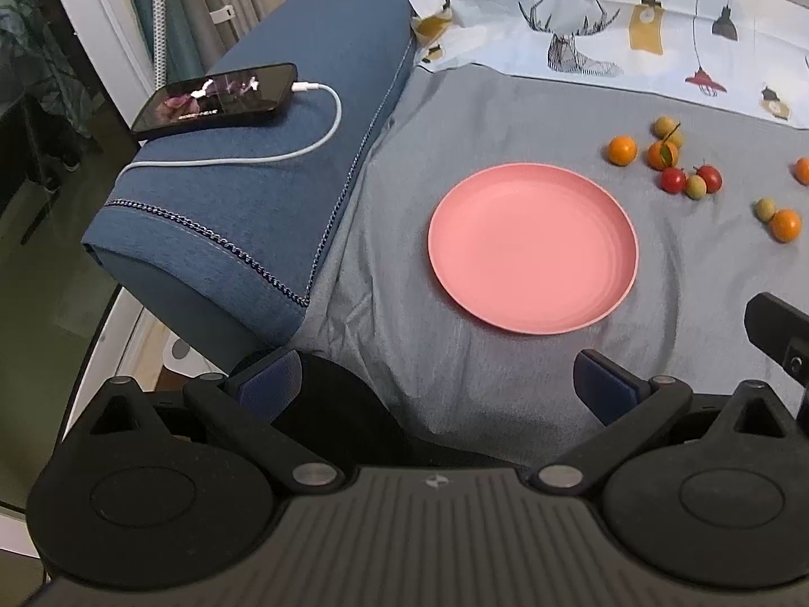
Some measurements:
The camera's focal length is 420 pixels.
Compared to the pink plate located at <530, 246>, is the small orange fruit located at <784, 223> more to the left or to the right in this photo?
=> right
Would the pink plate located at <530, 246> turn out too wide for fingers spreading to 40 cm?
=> no
